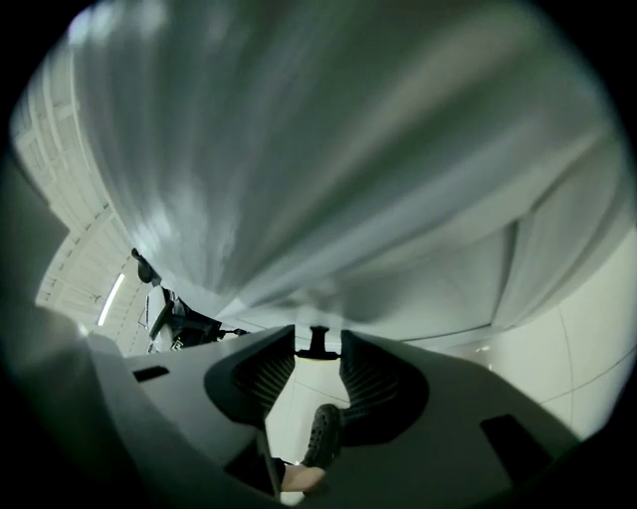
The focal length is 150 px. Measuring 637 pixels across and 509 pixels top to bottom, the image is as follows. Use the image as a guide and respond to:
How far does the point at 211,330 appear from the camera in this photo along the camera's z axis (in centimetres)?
71.5

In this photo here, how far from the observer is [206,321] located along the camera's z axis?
69.8cm

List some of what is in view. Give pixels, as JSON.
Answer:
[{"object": "small black drawer knob", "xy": [318, 342]}]
